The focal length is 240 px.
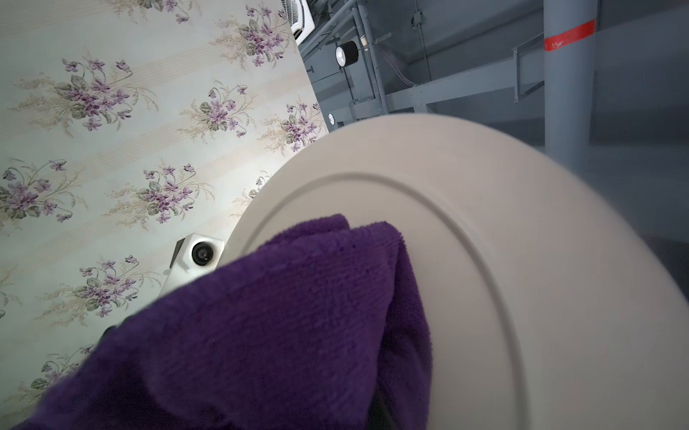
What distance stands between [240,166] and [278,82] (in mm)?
229

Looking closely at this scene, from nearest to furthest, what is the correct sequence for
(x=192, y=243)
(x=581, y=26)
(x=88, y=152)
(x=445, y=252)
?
(x=445, y=252) → (x=192, y=243) → (x=88, y=152) → (x=581, y=26)

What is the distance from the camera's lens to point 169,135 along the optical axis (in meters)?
0.547

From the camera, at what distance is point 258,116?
627 mm

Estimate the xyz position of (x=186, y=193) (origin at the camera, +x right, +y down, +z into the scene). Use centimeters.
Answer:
(-37.5, -4.2, 58.5)

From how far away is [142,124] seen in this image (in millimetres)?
521

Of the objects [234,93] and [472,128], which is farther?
[234,93]

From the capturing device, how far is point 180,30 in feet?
1.702

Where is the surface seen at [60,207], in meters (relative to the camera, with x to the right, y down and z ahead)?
(-0.567, -0.009, 0.486)

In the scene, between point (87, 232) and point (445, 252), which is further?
point (87, 232)

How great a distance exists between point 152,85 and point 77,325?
52.5 cm

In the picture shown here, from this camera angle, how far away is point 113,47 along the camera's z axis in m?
0.476

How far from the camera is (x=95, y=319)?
54.8 cm

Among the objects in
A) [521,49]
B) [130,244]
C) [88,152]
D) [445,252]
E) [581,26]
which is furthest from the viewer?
[521,49]

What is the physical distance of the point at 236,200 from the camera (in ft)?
2.106

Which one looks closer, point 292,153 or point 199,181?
point 199,181

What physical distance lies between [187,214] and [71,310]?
296 millimetres

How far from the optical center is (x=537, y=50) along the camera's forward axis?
1.360 metres

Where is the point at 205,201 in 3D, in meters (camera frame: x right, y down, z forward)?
(-0.341, -0.024, 0.608)

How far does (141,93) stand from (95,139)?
12.6 cm

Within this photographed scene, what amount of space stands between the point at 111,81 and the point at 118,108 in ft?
0.156

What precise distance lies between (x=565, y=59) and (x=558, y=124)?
285 millimetres

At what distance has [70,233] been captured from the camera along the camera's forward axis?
500 millimetres
